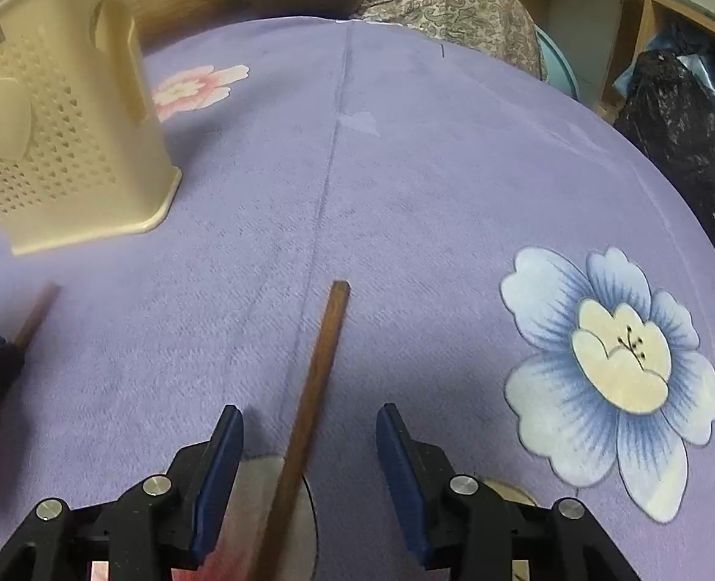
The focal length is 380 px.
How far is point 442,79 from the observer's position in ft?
1.024

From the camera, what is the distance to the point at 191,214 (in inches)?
7.64

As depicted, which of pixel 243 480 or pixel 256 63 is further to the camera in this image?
pixel 256 63

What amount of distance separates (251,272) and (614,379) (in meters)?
0.172

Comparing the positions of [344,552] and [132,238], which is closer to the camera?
[344,552]

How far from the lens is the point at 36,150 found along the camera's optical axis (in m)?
0.129

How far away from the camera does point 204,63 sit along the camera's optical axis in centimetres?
37.6

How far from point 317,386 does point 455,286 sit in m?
0.075

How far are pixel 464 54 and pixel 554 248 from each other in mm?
319

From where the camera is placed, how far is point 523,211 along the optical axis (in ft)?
0.643

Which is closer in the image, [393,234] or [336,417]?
[336,417]

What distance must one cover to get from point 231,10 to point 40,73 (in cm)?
73.0

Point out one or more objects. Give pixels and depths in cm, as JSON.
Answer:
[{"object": "desk", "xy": [431, 199], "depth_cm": 19.9}]

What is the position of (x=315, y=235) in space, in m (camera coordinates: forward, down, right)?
(0.182, -0.027, -0.020)

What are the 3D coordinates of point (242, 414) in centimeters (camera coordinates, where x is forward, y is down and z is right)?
(12.6, 4.4, -4.1)

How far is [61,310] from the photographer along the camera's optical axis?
0.153 metres

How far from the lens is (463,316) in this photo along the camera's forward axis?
15.4 cm

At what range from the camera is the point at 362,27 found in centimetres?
41.0
